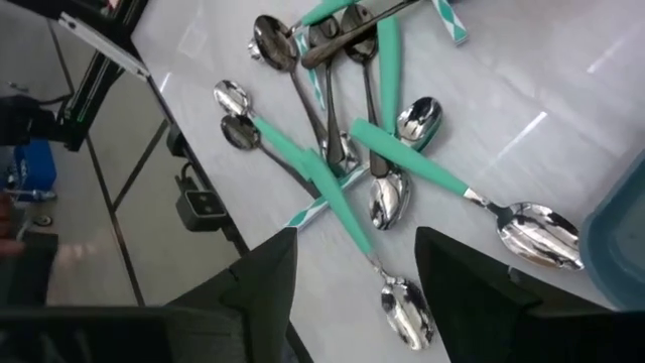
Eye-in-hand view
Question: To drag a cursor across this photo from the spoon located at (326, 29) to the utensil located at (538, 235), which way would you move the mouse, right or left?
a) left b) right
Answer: b

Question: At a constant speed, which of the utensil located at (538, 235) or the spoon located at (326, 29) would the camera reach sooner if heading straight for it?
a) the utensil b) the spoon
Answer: a

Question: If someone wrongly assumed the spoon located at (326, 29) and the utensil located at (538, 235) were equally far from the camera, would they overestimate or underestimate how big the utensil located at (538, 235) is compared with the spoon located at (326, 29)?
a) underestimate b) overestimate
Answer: b

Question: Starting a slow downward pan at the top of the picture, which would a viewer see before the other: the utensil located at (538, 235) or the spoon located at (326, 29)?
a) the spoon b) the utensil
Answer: a

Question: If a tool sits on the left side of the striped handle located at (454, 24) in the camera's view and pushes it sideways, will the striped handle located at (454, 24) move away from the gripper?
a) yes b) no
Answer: a

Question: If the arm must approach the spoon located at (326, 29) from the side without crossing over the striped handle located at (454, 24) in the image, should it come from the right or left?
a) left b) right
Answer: a

